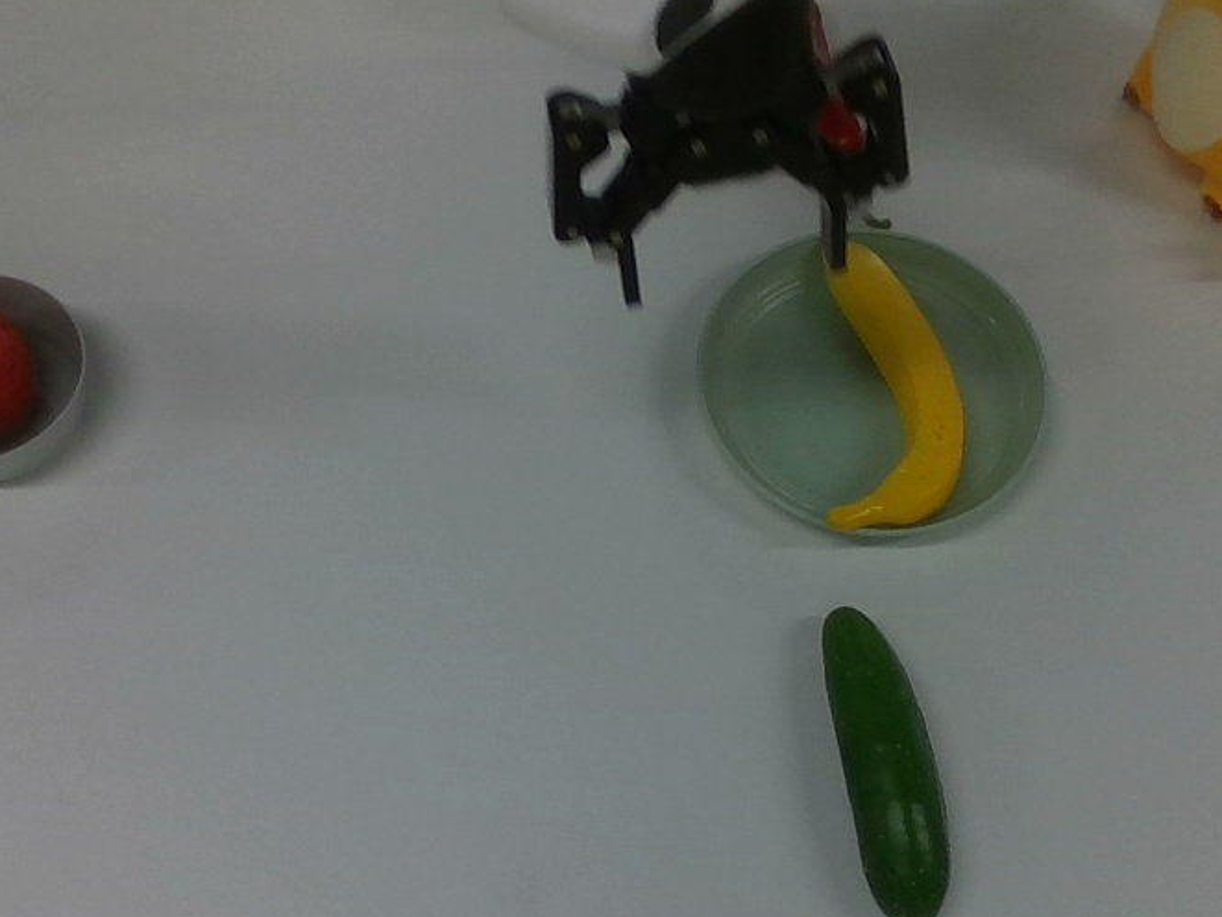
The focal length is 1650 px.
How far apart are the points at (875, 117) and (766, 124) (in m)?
0.05
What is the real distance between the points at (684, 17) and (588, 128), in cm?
11.1
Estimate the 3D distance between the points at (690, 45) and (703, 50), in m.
0.005
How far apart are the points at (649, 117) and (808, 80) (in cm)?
6.4
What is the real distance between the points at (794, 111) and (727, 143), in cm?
2.9
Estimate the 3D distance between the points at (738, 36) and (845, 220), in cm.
13.7
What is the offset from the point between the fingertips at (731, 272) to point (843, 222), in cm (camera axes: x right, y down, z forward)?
4.7, -1.8, -2.4
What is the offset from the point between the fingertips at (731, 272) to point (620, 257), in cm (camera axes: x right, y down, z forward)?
-5.0, -0.3, -2.5
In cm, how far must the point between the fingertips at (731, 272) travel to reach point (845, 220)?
5.7
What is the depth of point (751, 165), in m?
0.68
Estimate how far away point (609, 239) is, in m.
0.70
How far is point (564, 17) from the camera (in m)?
0.56
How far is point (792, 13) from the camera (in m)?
0.61
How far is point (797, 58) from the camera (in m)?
0.62
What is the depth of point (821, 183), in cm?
69.2
